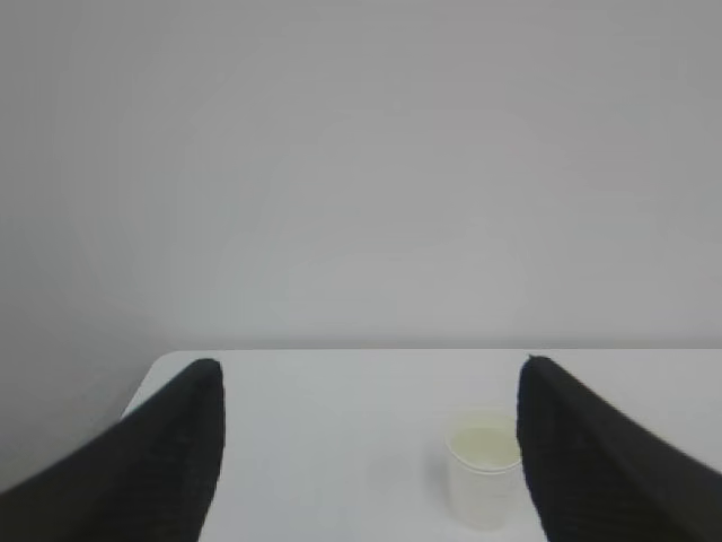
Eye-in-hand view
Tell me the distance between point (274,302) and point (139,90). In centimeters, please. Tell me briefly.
The distance separating point (274,302) and point (139,90) is roughly 30.0 cm.

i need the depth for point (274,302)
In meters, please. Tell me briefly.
The camera sees point (274,302) at a depth of 0.733 m.

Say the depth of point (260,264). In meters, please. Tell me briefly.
From where the picture was taken, point (260,264) is about 0.706 m away.

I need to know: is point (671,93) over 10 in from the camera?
Yes

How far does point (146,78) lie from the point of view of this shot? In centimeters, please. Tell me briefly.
The range from the camera to point (146,78) is 59.9 cm.

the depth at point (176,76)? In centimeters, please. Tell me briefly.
Seen from the camera, point (176,76) lies at a depth of 59.8 cm.

